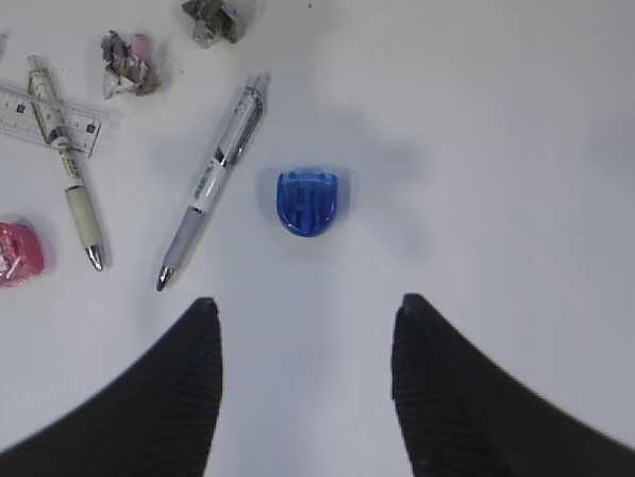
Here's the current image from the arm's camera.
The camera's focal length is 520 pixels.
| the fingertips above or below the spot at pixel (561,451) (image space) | above |
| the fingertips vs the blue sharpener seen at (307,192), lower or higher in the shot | lower |
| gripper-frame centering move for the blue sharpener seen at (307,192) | right: 0.6 centimetres, down: 5.1 centimetres |
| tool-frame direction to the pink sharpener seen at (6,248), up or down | down |
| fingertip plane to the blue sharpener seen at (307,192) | 18.8 centimetres |
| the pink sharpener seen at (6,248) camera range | 32.6 centimetres |
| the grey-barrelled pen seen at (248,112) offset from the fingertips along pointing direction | 22.5 centimetres |
